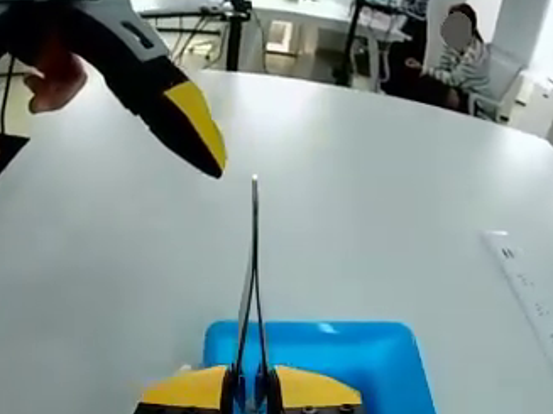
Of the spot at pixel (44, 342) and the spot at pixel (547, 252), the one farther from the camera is the spot at pixel (547, 252).
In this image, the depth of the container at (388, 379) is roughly 8 inches.
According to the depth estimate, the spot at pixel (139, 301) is 10 inches from the camera.
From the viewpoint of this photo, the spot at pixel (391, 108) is 27 inches away.
